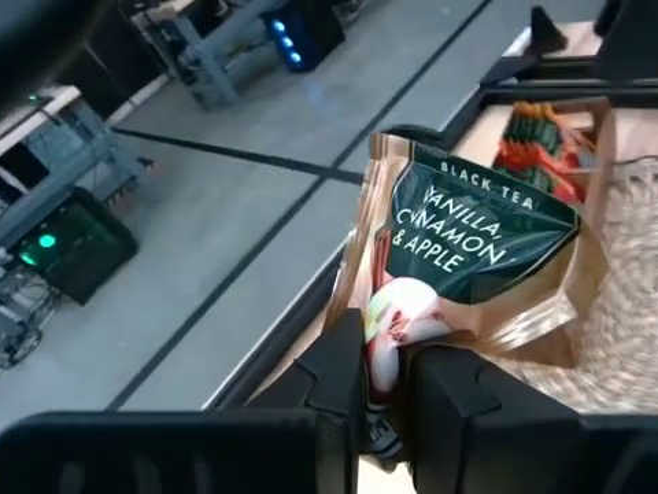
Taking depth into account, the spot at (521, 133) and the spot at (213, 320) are 171 centimeters apart.
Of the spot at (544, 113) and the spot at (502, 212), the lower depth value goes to the spot at (502, 212).
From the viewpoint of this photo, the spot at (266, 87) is 359 centimeters away.
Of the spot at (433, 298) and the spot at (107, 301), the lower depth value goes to the spot at (433, 298).
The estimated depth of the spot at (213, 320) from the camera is 191 centimeters.
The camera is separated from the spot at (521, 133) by 39 centimeters.
